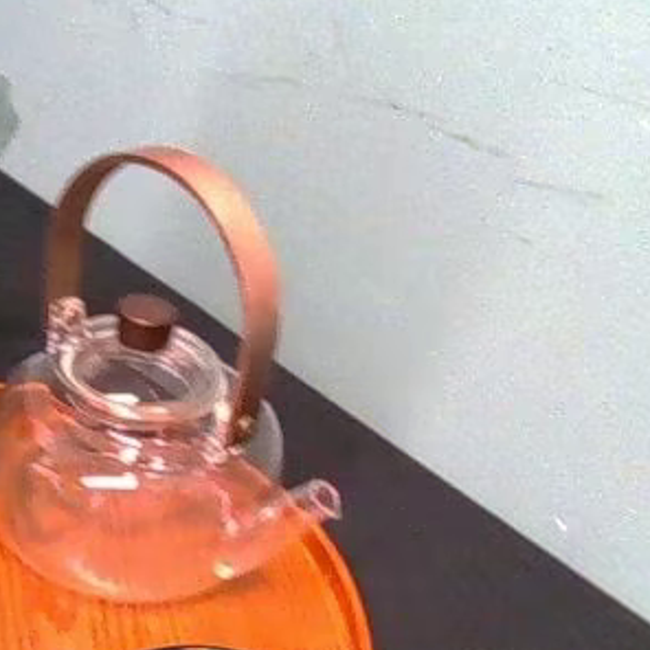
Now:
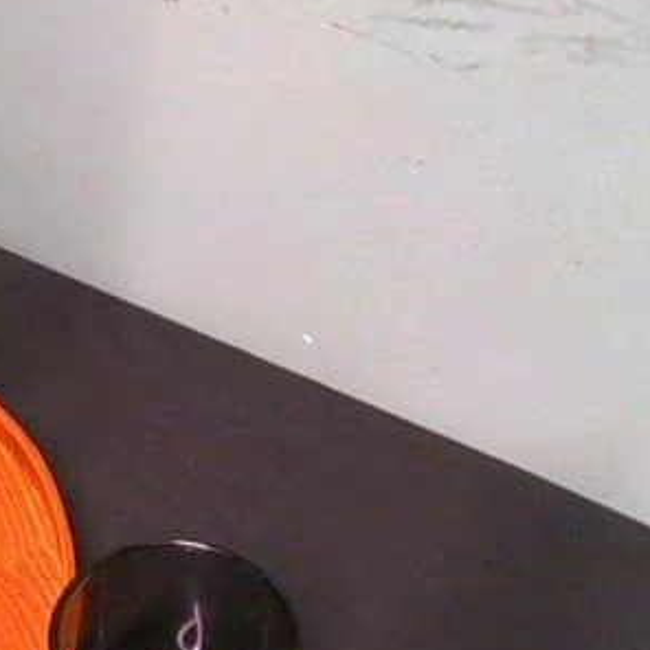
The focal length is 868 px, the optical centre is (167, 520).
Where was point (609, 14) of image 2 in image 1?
out of view
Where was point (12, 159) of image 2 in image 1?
[336, 317]
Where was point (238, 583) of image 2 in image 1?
out of view
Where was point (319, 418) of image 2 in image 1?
[561, 593]
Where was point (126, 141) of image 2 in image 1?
[446, 332]
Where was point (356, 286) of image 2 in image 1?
[621, 495]
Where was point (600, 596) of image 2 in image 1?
out of view
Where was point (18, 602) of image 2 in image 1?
out of view
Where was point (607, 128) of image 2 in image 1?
out of view
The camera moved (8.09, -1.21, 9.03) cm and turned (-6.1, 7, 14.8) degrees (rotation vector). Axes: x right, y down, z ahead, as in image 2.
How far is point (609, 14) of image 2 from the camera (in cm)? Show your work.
Match in image 1: out of view, so can't triangulate
Depth ≈ 26.6 cm
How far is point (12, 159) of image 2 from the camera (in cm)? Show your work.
Match in image 1: (336, 317)
Lens distortion: small
Without the rotation = (336, 317) rotated by (6.1, -7, -14.8) degrees = (162, 197)
Shift in x = 162 - 12 = 150 px
Pixels from centre = 162 - 167 = -5 px
Depth = (focal length × move right - pixels from centre × move ahead) / shift = (868 × 8.09 - (-5) × 9.03) / 150 = (7022.12 - (-45.15)) / 150 = 7067.27 / 150 = 47.1 cm
